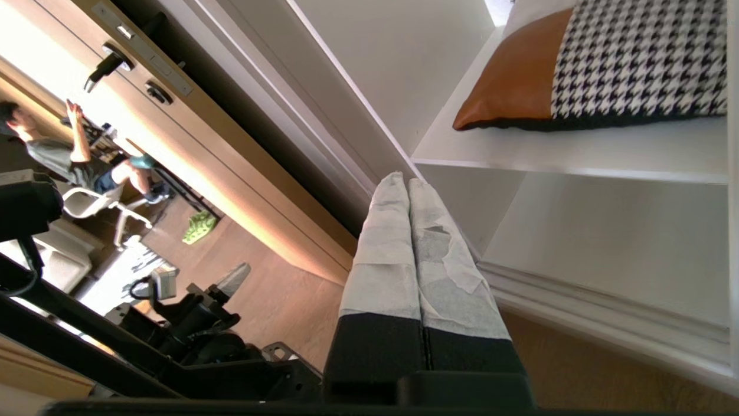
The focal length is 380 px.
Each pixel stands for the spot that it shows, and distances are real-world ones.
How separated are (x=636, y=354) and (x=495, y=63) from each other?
72.9cm

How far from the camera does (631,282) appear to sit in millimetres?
925

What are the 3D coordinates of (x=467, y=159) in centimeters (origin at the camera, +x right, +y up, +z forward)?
(20.0, 10.1, 78.1)

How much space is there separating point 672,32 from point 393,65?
478 millimetres

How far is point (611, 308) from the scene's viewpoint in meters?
0.912

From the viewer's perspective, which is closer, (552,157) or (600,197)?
(552,157)

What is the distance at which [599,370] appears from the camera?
91.6 centimetres

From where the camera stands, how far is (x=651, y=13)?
1.847ft

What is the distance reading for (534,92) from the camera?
0.643m

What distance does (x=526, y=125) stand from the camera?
2.272 ft

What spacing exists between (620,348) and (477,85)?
699 millimetres

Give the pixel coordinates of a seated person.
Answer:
(61,151)

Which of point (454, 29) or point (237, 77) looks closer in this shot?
point (237, 77)

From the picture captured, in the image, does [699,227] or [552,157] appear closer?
[552,157]

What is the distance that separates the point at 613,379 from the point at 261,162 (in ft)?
3.150

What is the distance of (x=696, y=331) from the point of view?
0.795 m

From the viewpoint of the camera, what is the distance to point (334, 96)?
74.9 cm

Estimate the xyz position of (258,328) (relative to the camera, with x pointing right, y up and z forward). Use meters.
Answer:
(-0.549, -0.596, 1.866)
